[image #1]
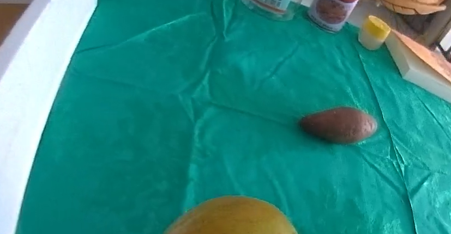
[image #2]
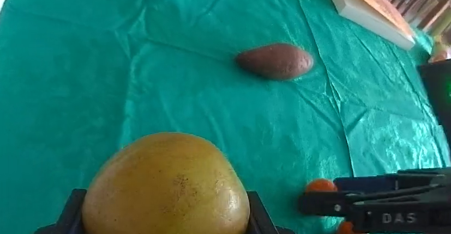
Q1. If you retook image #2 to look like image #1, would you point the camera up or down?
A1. Up.

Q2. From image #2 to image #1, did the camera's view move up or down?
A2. Up.

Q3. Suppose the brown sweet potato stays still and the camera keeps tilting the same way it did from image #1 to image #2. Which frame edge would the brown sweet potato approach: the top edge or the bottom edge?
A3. The top edge.

